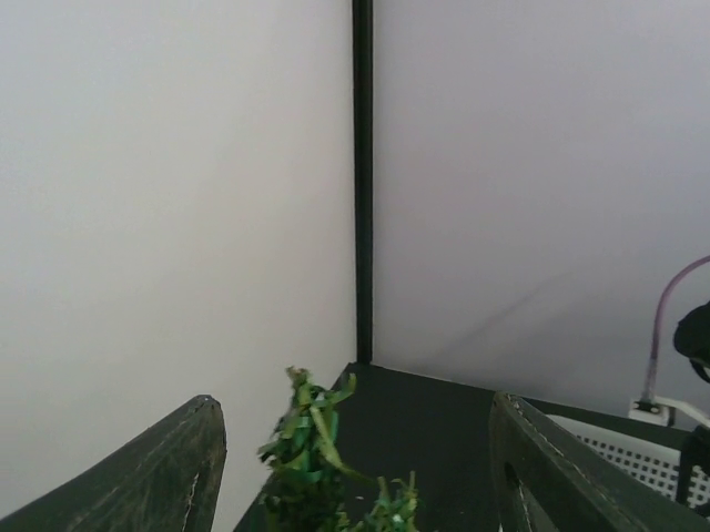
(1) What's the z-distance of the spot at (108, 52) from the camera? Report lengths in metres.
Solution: ~0.314 metres
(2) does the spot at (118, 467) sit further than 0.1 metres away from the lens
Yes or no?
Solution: No
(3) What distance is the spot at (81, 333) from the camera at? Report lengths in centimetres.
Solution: ~32.9 centimetres
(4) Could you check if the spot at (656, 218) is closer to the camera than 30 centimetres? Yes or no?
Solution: No
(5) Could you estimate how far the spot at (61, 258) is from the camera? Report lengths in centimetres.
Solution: ~30.5 centimetres
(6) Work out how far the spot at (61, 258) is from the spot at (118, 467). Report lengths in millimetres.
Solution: ~302 millimetres
